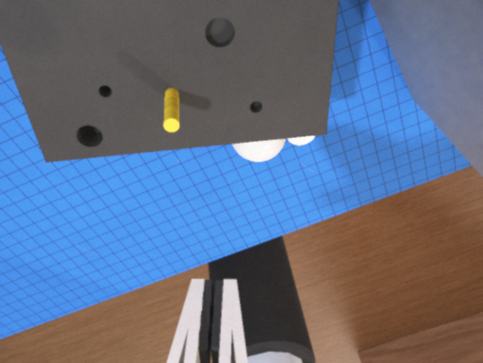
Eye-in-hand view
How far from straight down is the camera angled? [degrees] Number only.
38
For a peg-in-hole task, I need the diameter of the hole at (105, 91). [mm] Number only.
5
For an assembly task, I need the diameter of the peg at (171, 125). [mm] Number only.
6
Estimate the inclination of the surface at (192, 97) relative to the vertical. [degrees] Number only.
90
